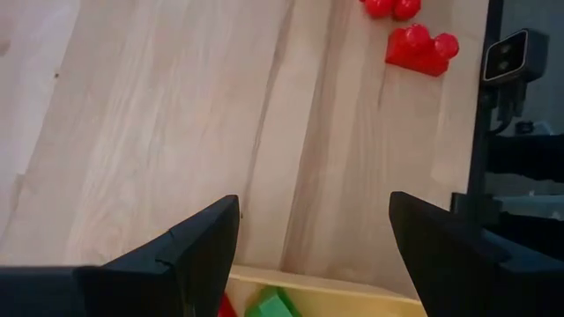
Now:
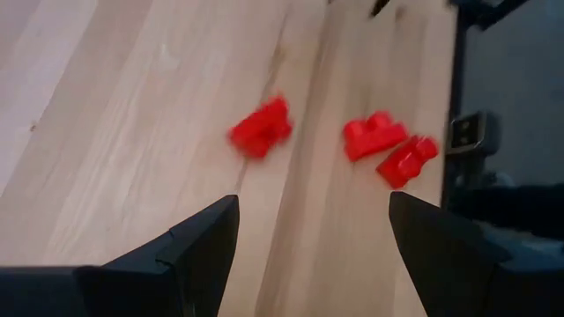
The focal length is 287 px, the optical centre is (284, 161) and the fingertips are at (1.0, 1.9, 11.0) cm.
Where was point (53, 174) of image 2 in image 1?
[80, 121]
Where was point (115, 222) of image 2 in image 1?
[141, 165]
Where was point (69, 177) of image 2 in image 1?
[95, 123]
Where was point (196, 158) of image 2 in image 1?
[217, 97]
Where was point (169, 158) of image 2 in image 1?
[189, 100]
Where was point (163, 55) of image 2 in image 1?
out of view
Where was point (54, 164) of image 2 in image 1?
[79, 110]
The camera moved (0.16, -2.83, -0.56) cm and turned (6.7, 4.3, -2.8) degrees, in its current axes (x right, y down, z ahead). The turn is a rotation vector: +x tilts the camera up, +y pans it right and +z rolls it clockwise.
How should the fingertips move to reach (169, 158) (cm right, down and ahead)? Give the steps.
Match in image 1: (189, 100)
Lens distortion: small
With the camera's turn undone = (189, 100) rotated by (-6.7, -4.3, 2.8) degrees = (169, 128)
Disparity in y = 128 − 158 = -30 px
Pixels from centre = 128 − 161 = -33 px
Depth = (focal length × move down − pixels from centre × move ahead) / disparity = (287 × (-2.83) − (-33) × (-0.56)) / (-30) = (-812.21 − 18.48) / (-30) = -830.69 / (-30) = 27.7 cm
Right of the camera = (x − centre x) × depth / focal length = (169 − 284) × 27.7 / 287 = -11.1 cm
Down from the camera = (y − centre y) × depth / focal length = (158 − 161) × 27.7 / 287 = -0.3 cm
From the fingertips = (right, down, depth) − fingertips = (-11.1, -0.3, 27.7) − (1.0, 1.9, 11.0) = (-12.1, -2.2, 16.7) cm
Between the fingers? no
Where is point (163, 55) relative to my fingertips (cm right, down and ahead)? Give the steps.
Match in image 1: out of view, so can't triangulate
Depth by eye ≈ 29.4 cm
Right of the camera ≈ -12.5 cm
Down from the camera ≈ -11.0 cm
From the fingertips = (right, down, depth) − fingertips = (-12.5, -11.0, 29.4) − (1.0, 1.9, 11.0) = (-13.5, -12.9, 18.4) cm
Between the fingers? no
